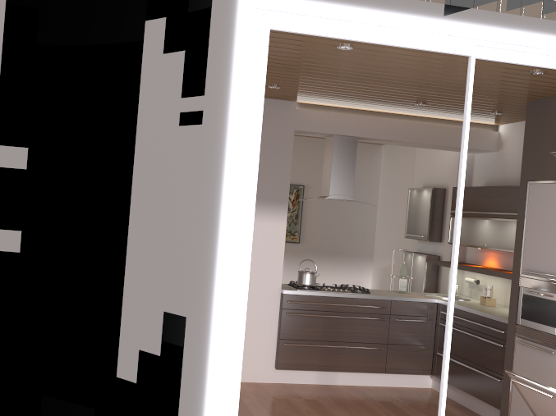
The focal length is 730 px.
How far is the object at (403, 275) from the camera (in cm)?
754.1
